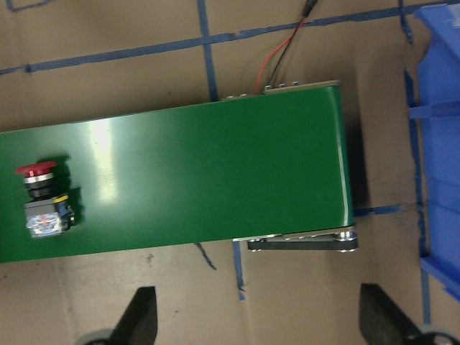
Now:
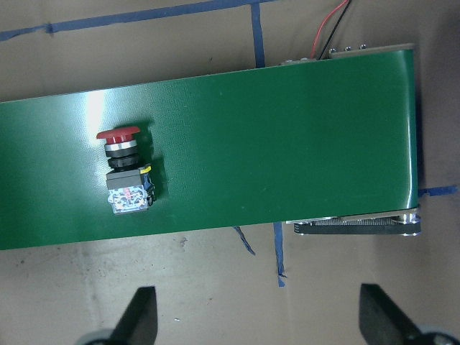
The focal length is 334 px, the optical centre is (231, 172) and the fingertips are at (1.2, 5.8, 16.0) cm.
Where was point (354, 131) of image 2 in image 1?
[289, 158]
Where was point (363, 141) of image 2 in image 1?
[298, 167]
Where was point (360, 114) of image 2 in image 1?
[294, 143]
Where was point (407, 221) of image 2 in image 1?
[344, 238]
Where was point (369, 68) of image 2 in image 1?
[299, 103]
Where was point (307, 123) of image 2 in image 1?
[246, 151]
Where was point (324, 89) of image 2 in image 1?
[260, 121]
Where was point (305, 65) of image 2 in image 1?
[243, 100]
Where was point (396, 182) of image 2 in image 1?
[330, 204]
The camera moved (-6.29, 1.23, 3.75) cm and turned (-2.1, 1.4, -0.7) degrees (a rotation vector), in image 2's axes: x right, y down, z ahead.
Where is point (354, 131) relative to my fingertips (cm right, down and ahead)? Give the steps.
Match in image 1: (289, 158)
Lens distortion: small
Corrected for the turn = (289, 158) rotated by (2.1, -1.4, 0.7) degrees = (281, 146)
Disparity in x = 281 - 354 = -73 px
Pixels from centre = 281 - 231 = 50 px
Depth = (focal length * move right - pixels from centre * move ahead) / disparity = (334 * (-6.29) - 50 * 3.75) / (-73) = (-2100.86 - 187.5) / (-73) = -2288.36 / (-73) = 31.3 cm
Right of the camera = (x - centre x) * depth / focal length = (354 - 231) * 31.3 / 334 = 11.5 cm
Down from the camera = (y - centre y) * depth / focal length = (131 - 172) * 31.3 / 334 = -3.8 cm
Offset = (right, down, depth) - fingertips = (11.5, -3.8, 31.3) - (1.2, 5.8, 16.0) = (10.3, -9.6, 15.3) cm
Would closing now pinch that exact spot? no
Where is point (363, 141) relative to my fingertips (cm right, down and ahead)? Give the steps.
Match in image 1: (298, 167)
Lens distortion: small
Corrected for the turn = (298, 167) rotated by (2.1, -1.4, 0.7) degrees = (290, 156)
Disparity in x = 290 - 363 = -73 px
Pixels from centre = 290 - 231 = 59 px
Depth = (focal length * move right - pixels from centre * move ahead) / disparity = (334 * (-6.29) - 59 * 3.75) / (-73) = (-2100.86 - 221.25) / (-73) = -2322.11 / (-73) = 31.8 cm
Right of the camera = (x - centre x) * depth / focal length = (363 - 231) * 31.8 / 334 = 12.6 cm
Down from the camera = (y - centre y) * depth / focal length = (141 - 172) * 31.8 / 334 = -3.0 cm
Offset = (right, down, depth) - fingertips = (12.6, -3.0, 31.8) - (1.2, 5.8, 16.0) = (11.4, -8.8, 15.8) cm
Would closing now pinch that exact spot? no
